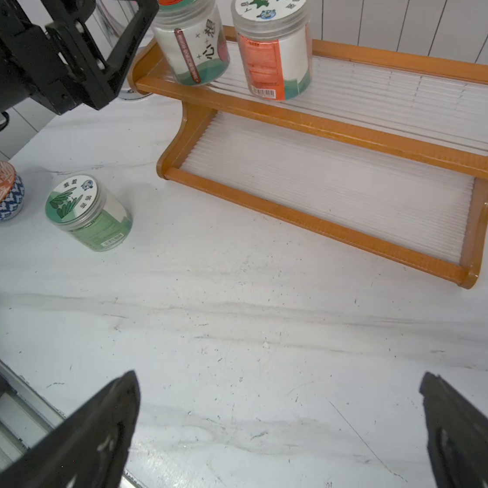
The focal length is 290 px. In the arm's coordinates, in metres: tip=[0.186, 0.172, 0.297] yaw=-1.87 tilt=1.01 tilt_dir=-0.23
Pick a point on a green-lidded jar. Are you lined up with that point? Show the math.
Green-lidded jar: at (84, 210)
Spot straight below the gripper: (304, 411)
Error right in the picture ≈ -0.292 m
Error up in the picture ≈ 0.218 m
Picture right, in the arm's axes = (cos(yaw), sin(yaw)) = (cos(-1.87), sin(-1.87)) = (-0.295, -0.956)
Picture up, in the arm's axes = (-sin(yaw), cos(yaw)) = (0.956, -0.295)
Move = error right × picture right + error up × picture up = -0.292 × (-0.295, -0.956) + 0.218 × (0.956, -0.295) = (0.295, 0.215) m
Goal = tip + move = (0.186, 0.172) + (0.295, 0.215) = (0.481, 0.387) m
Length of the move = √(0.295² + 0.215²) = 0.365 m
Lined up (within 0.02 m)? 0.365 ≥ 0.02, so no
